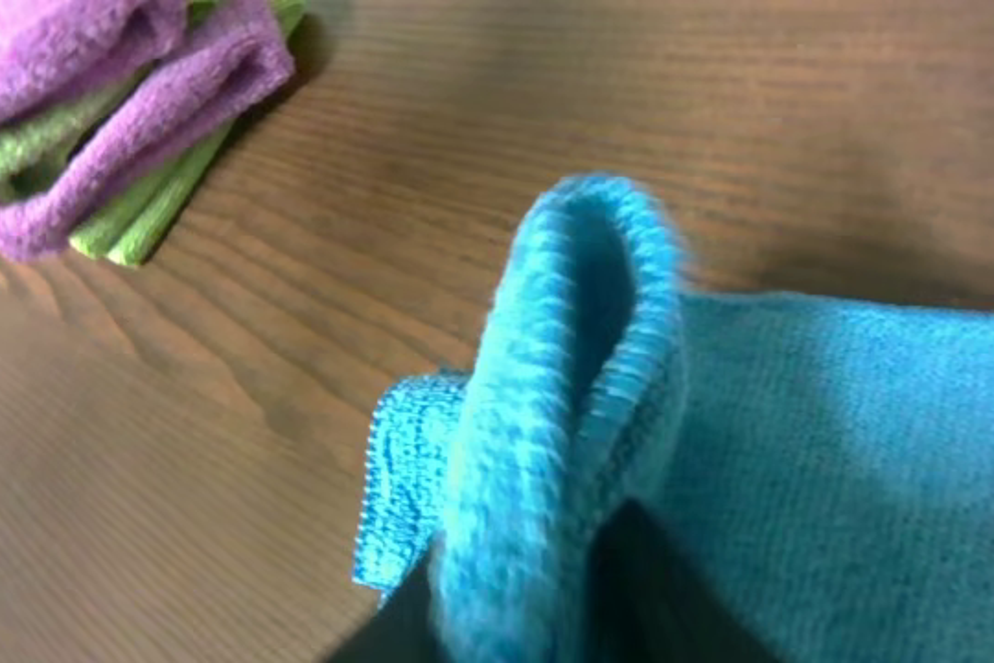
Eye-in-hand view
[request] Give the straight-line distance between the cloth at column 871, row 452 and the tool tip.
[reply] 59 mm
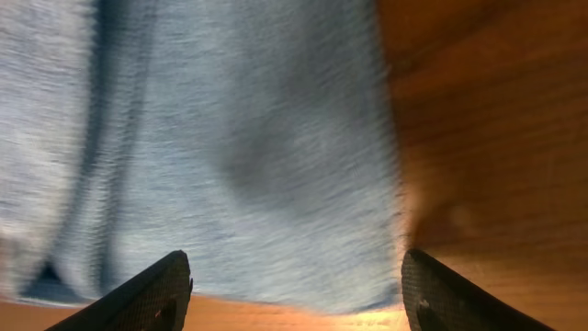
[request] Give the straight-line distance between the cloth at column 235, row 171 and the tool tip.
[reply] 42 mm
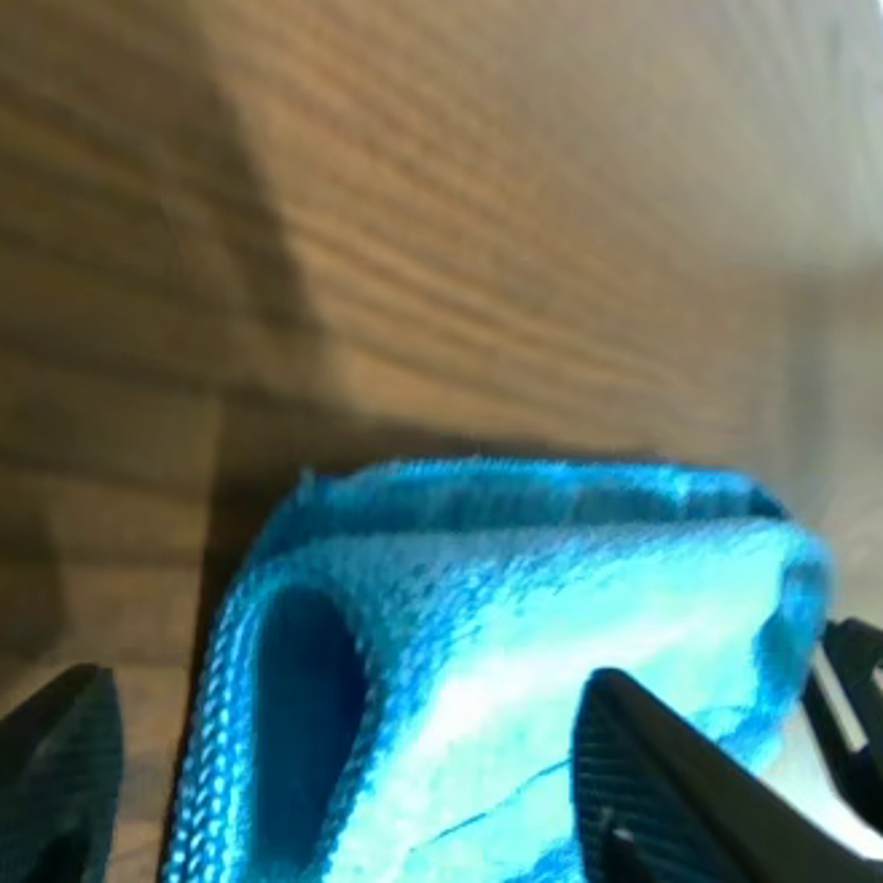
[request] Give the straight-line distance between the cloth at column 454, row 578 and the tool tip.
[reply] 35 mm
